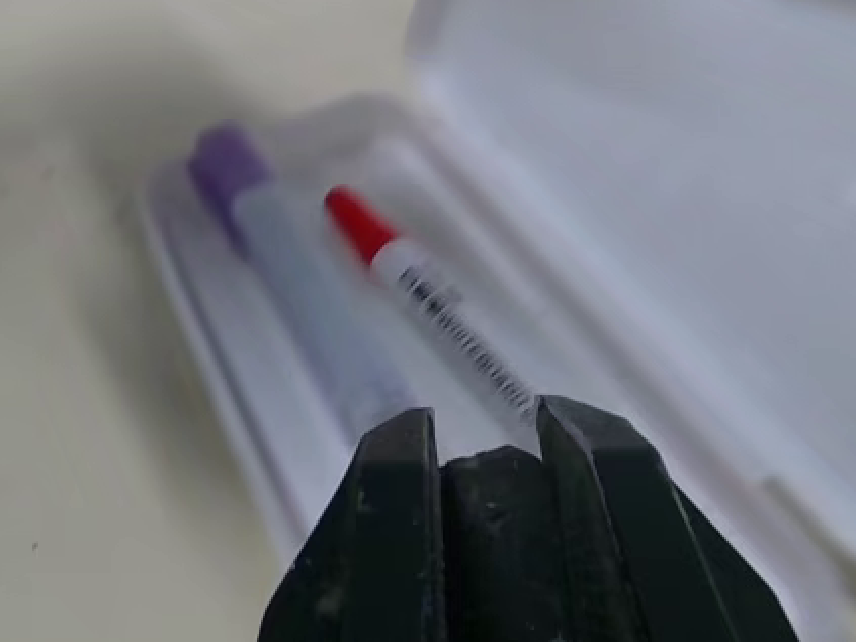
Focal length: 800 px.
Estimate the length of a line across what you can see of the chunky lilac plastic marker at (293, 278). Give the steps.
Real span: about 1.6 cm
Edge pixels: (271, 293), (324, 260)
Span in the image = sqrt((324 - 271)^2 + (293 - 260)^2) = 62 px
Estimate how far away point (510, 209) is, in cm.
22.1
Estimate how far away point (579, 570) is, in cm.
6.9
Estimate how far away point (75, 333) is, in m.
0.216
